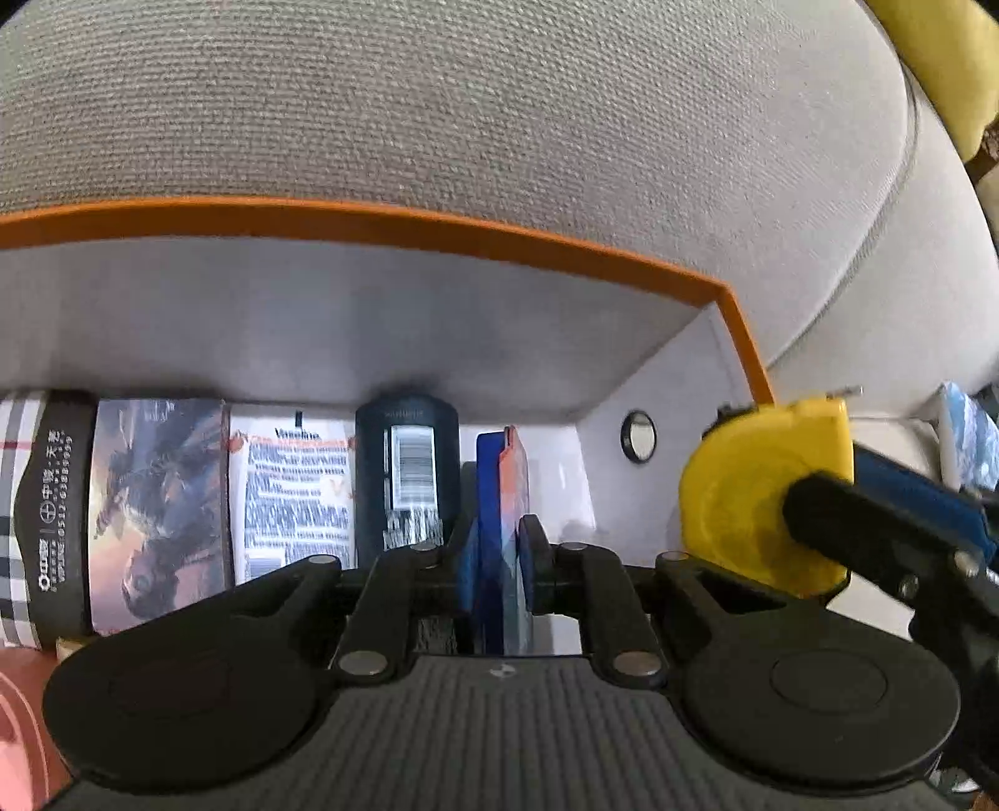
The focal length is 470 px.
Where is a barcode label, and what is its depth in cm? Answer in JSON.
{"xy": [414, 471], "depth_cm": 15.0}
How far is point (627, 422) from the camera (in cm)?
18.2
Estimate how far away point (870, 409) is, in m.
0.36
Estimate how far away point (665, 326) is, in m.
0.15
